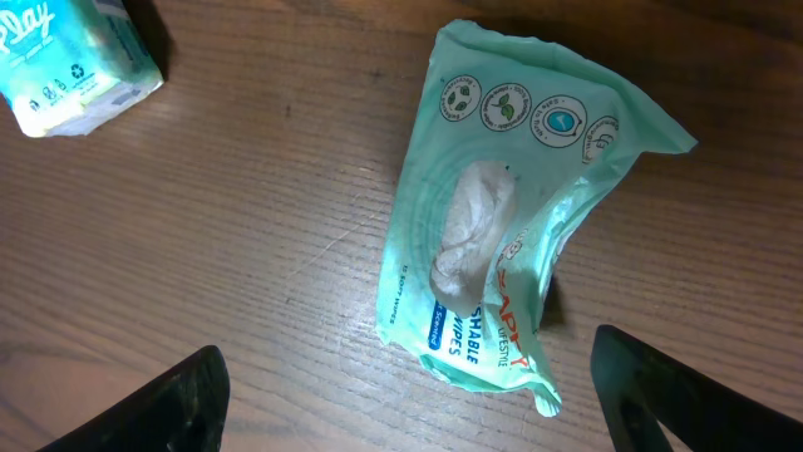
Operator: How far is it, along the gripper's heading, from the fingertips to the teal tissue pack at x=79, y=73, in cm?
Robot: 8.1 cm
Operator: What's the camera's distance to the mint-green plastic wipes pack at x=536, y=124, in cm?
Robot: 10.9 cm
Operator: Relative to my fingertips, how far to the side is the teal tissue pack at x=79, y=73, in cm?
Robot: left 11.5 cm
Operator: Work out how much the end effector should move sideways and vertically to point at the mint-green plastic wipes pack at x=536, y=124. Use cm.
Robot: right 3.7 cm; up 5.0 cm
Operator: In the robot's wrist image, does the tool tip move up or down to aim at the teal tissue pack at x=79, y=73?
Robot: up
